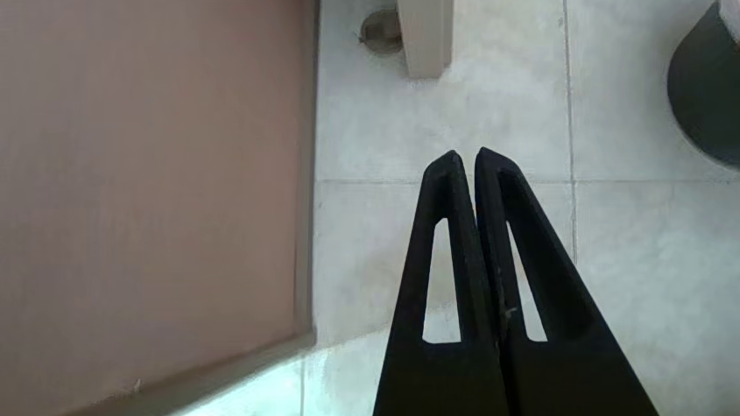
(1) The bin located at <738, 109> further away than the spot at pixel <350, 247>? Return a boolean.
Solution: false
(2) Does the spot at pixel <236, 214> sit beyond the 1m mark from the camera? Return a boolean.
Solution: false
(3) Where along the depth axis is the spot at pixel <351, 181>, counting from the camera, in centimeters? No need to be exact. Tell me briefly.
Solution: Relative to the camera, the spot at pixel <351, 181> sits at a depth of 67cm.
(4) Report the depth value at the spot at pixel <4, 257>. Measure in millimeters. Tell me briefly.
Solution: The depth of the spot at pixel <4, 257> is 237mm.
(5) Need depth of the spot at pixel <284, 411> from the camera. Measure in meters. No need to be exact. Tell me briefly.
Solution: Along the camera's viewing axis, the spot at pixel <284, 411> is 0.65m out.
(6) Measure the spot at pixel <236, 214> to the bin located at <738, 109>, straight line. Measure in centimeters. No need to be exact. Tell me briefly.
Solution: The distance separating the spot at pixel <236, 214> and the bin located at <738, 109> is roughly 46cm.
